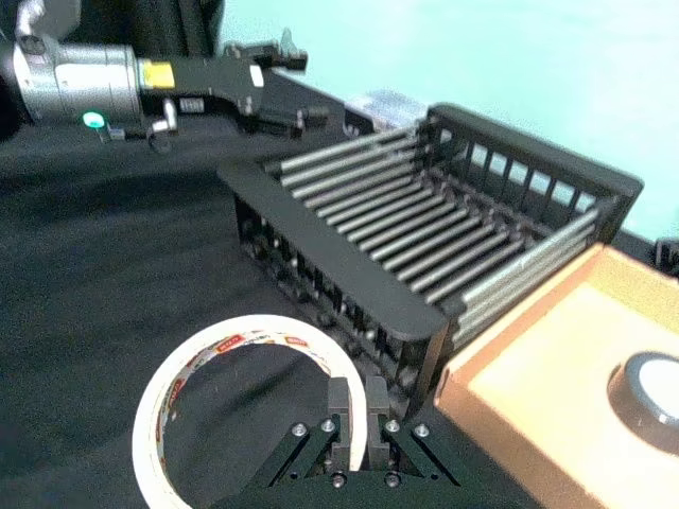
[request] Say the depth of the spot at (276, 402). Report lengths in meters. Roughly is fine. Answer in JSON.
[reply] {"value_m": 0.27}
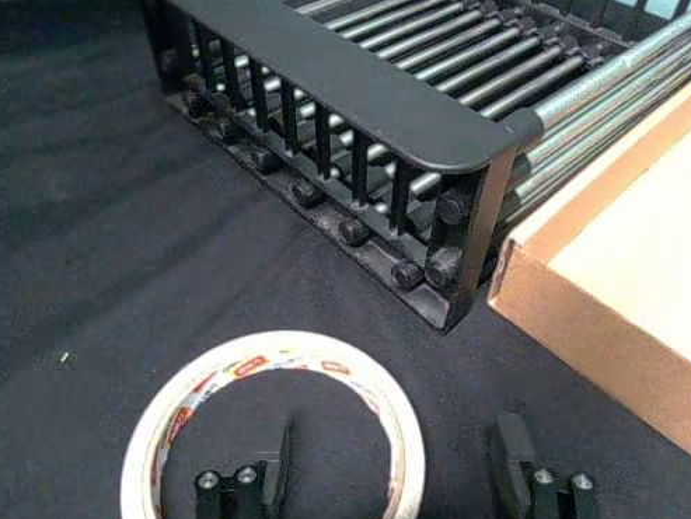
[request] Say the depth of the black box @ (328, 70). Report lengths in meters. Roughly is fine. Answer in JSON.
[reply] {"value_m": 0.17}
